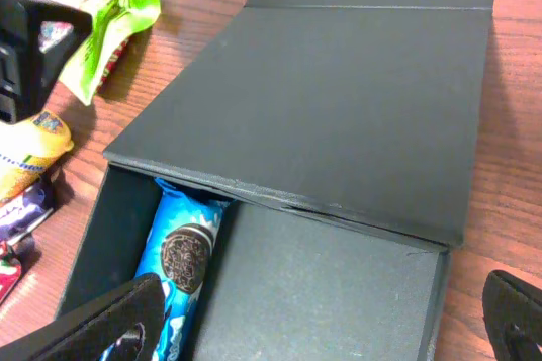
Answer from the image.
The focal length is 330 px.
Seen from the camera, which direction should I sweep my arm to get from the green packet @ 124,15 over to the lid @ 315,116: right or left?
Right.
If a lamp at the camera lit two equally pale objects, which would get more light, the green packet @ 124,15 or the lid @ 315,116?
The lid.
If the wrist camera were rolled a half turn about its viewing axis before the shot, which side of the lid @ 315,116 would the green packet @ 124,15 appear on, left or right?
Right.
